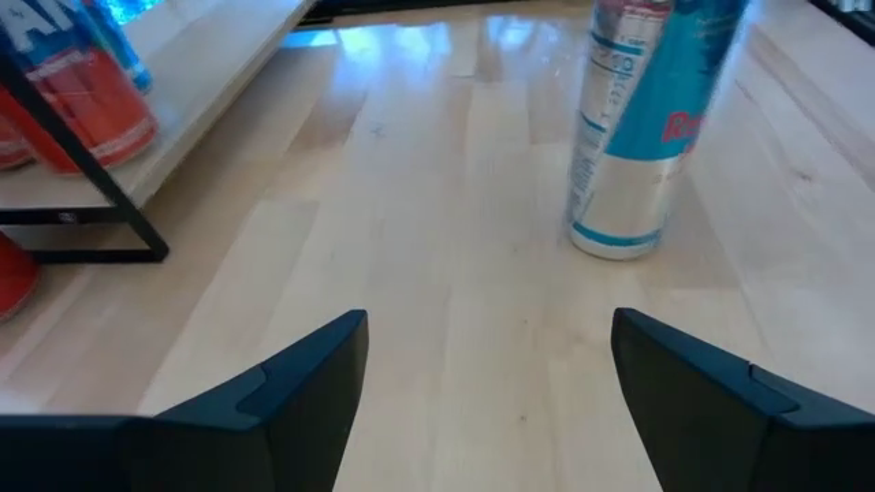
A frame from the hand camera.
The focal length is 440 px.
**Question:** To line the tool tip up with the can seen at (661, 43), do you move up or down in the image?
**Answer:** up

**Question:** side-to-side offset of the can seen at (661, 43) from fingertips
Use centimeters.
**Answer:** right 7.0

**Question:** How much reach is still needed along the approach axis to get level with the can seen at (661, 43), in centimeters?
**Answer:** 8.0

